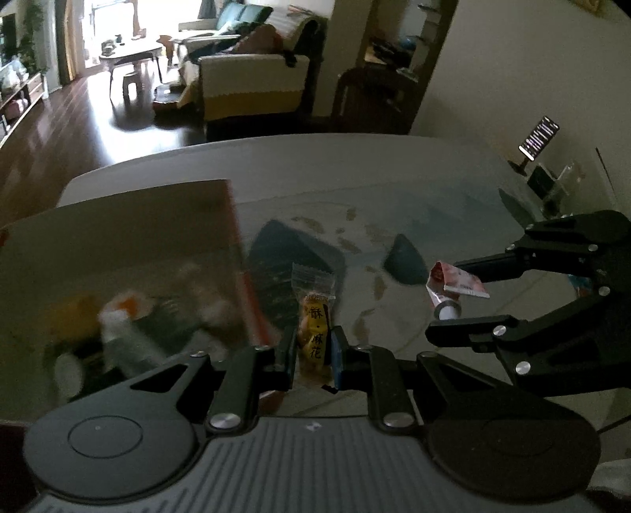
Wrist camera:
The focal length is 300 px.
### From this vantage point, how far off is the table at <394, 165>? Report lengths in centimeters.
56.4 cm

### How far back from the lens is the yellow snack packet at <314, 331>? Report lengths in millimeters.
156 mm

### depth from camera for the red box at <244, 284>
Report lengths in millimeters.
215 mm

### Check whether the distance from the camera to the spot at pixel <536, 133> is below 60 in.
yep

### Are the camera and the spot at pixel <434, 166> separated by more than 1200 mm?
nope

